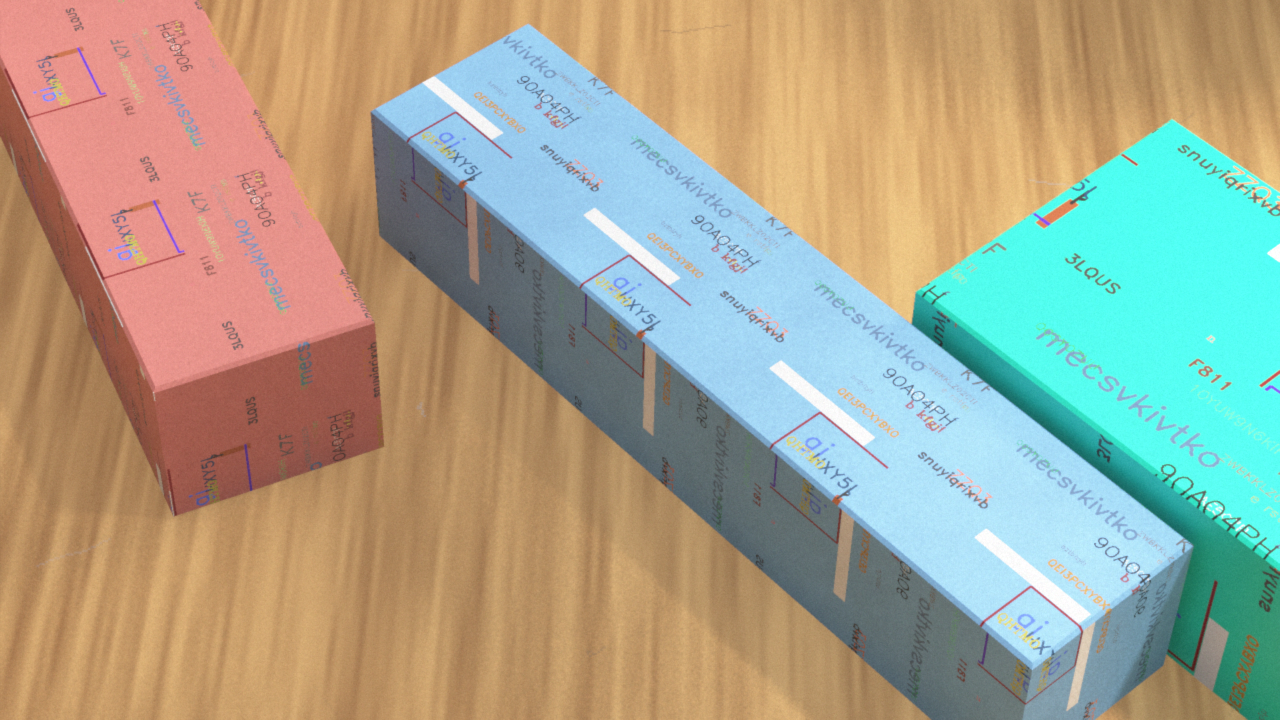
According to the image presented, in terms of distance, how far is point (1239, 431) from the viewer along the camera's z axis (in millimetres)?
559

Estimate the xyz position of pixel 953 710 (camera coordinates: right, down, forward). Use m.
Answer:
(0.061, 0.068, 0.559)

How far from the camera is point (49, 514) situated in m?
0.600

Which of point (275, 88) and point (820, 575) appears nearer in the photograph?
point (820, 575)

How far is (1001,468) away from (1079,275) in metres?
0.050

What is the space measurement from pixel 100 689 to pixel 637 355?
126 mm

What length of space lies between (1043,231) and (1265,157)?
0.108 meters

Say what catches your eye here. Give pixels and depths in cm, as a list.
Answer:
- box (776, 394): 57.2 cm

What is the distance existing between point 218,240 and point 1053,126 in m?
0.207

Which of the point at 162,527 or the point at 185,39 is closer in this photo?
the point at 162,527

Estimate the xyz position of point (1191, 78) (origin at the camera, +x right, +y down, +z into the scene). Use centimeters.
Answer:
(13.3, -6.8, 69.7)

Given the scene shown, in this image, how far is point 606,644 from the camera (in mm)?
580

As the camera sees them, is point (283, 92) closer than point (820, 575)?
No

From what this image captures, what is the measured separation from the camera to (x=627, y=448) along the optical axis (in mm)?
612

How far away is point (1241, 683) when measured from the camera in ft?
1.851

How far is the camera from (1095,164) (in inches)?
26.63

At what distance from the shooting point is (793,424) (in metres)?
0.567

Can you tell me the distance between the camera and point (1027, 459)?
1.844 feet
